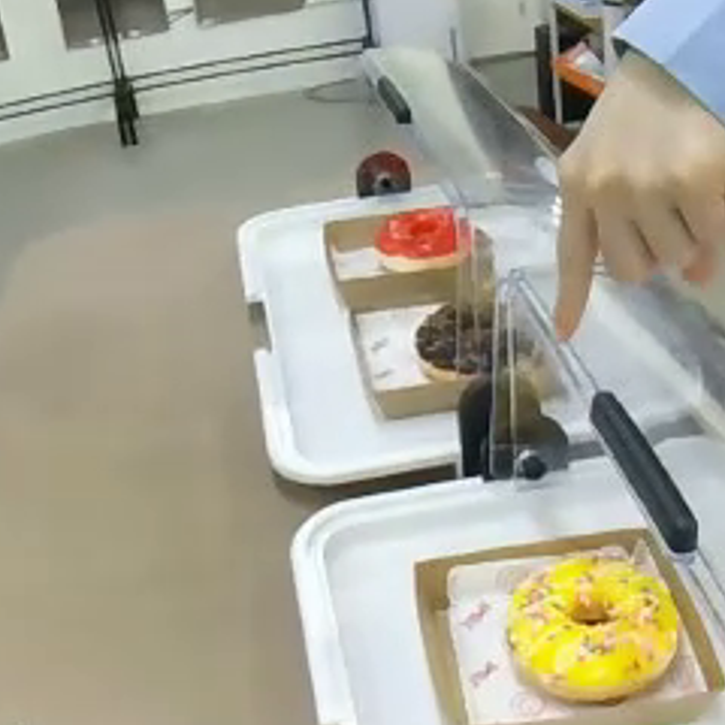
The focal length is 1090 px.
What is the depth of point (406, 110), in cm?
77.4
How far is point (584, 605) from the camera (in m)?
0.579
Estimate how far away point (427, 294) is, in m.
0.923
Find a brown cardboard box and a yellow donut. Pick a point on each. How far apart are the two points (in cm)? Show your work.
Brown cardboard box: at (641, 714), depth ~ 52.5 cm
Yellow donut: at (587, 623), depth ~ 58.4 cm
Gap in the image plane ~ 4.2 cm
Depth gap = 58.4 - 52.5 = 5.9 cm
Total distance = sqrt(gap in the image plane**2 + depth gap**2) = sqrt(4.2**2 + 5.9**2) = 7.2 cm
